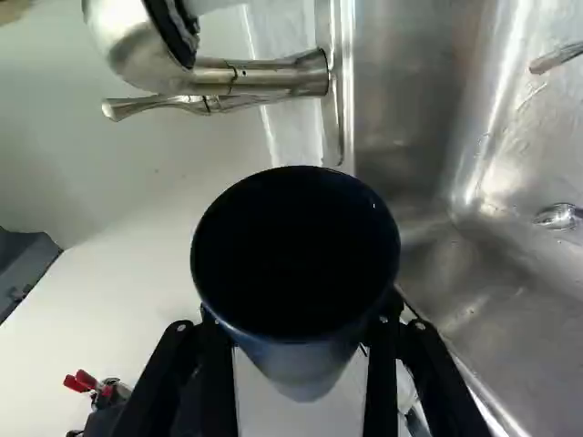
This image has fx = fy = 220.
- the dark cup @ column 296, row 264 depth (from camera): 16.6 cm
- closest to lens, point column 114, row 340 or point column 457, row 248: point column 457, row 248
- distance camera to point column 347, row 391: 39.6 cm
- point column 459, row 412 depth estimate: 8.0 cm
